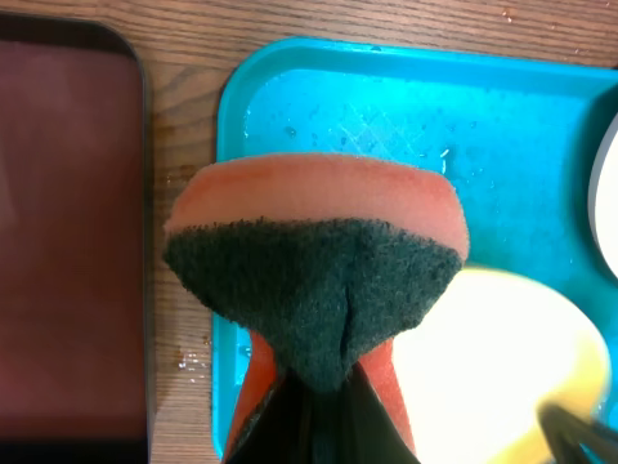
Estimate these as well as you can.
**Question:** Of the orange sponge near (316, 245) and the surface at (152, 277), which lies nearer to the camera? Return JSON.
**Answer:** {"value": "orange sponge near (316, 245)"}

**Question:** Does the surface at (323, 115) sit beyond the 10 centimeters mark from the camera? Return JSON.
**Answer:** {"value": true}

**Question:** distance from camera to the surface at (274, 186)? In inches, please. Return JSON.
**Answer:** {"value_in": 3.0}

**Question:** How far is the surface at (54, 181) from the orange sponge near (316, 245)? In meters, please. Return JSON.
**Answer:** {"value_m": 0.239}

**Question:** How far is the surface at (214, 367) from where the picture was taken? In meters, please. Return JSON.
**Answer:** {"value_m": 0.283}

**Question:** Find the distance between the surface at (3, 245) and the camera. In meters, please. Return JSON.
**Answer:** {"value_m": 0.260}

